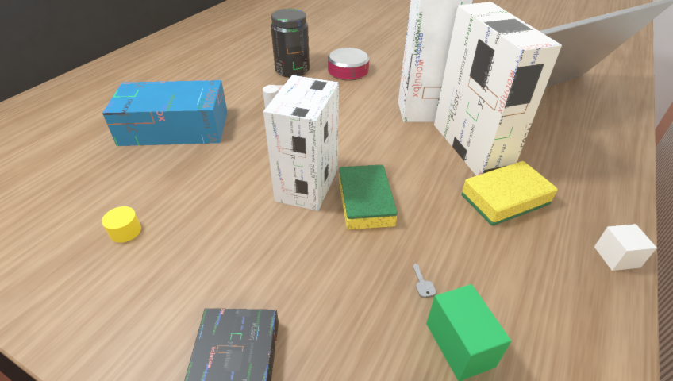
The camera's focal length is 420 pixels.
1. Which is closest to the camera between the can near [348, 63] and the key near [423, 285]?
The key
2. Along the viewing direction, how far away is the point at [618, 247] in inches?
Approximately 19.3 inches
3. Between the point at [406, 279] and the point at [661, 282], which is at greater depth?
The point at [661, 282]
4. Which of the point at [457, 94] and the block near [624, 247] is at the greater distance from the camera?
The point at [457, 94]
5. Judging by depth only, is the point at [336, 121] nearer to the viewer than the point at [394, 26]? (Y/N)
Y
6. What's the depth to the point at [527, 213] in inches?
Approximately 22.5 inches
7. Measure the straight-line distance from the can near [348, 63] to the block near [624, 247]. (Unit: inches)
Approximately 21.9 inches
